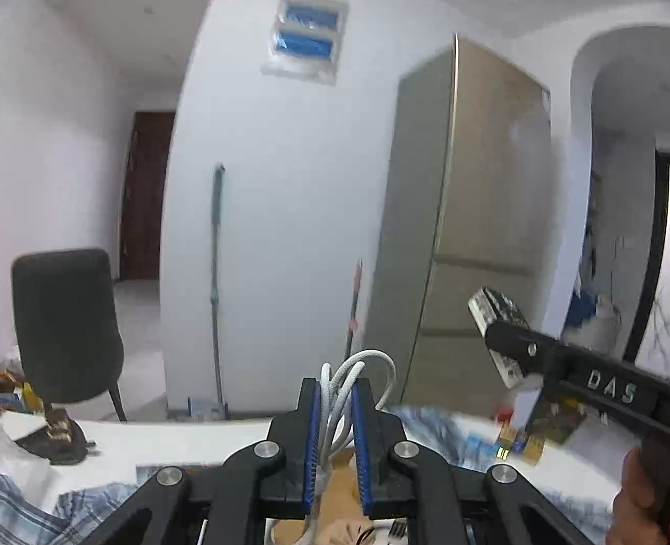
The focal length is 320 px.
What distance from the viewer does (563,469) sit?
13.93 inches

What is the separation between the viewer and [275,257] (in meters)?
1.351

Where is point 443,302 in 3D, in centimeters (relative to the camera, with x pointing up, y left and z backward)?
(-9.5, -36.6, -103.4)

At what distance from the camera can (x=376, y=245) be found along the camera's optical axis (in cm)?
146.7

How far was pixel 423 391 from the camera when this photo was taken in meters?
1.100

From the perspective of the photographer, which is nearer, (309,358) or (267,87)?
(267,87)

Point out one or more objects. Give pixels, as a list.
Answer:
- cardboard box (336, 481)

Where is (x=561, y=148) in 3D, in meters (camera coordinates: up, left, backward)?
(0.651, -1.114, -1.205)

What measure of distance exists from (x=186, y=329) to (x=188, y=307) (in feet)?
0.339

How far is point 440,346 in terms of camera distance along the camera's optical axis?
3.518ft

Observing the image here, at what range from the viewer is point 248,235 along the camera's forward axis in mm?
1300

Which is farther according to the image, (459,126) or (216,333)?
(216,333)

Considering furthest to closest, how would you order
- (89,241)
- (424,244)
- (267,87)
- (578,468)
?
(89,241)
(267,87)
(424,244)
(578,468)

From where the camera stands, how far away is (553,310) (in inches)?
52.48

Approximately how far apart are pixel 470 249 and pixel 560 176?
79.0 centimetres

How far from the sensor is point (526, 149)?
3.279ft

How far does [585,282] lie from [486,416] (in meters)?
1.729

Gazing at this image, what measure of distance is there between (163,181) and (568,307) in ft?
13.498
